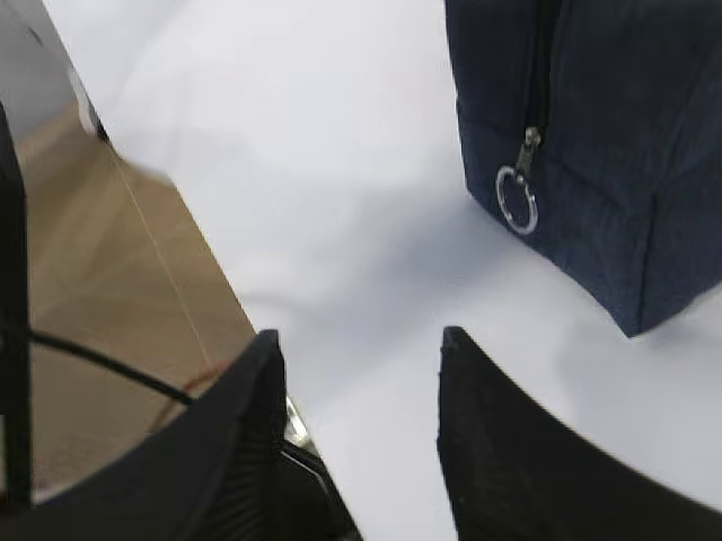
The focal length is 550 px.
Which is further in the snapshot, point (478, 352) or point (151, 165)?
point (151, 165)

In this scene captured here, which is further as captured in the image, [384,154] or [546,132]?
[384,154]

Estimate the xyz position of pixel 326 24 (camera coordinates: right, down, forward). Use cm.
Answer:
(-2.9, -17.7, 43.6)

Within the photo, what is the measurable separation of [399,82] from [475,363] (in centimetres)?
31.6

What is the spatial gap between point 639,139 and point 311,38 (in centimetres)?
31.0

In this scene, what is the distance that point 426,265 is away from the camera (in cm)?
30.5

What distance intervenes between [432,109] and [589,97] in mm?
186

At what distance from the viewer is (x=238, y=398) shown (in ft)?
0.287

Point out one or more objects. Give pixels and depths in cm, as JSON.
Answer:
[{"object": "bag", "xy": [608, 148], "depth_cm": 19.2}]

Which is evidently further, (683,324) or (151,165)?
(151,165)

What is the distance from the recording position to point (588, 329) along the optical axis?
269 millimetres

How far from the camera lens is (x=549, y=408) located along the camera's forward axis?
25.4 centimetres

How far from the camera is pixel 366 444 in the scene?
10.32 inches

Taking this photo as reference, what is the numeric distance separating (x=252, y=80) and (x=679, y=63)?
0.328m

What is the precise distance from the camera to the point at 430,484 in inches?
9.74

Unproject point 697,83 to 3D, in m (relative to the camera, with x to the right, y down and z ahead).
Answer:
(0.091, -0.045, 0.152)

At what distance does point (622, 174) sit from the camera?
0.193 meters

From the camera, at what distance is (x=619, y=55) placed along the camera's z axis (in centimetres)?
16.8
